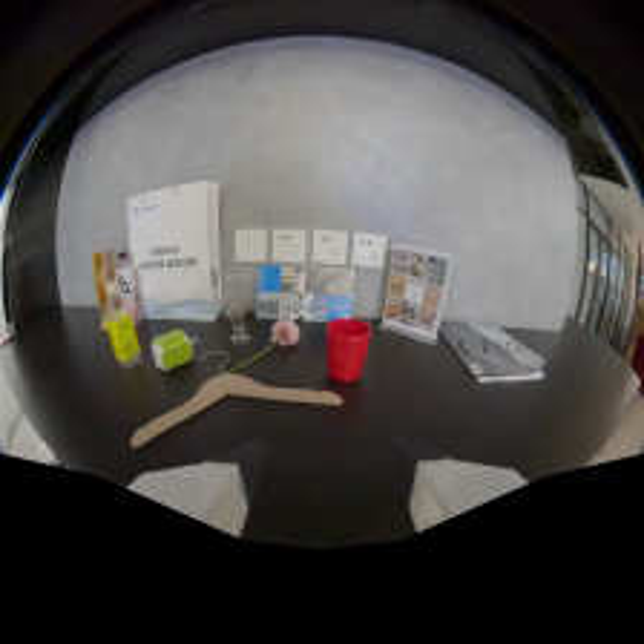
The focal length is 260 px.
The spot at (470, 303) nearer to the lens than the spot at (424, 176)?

no

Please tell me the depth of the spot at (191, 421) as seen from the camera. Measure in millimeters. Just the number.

298

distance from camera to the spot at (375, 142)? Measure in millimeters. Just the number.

503

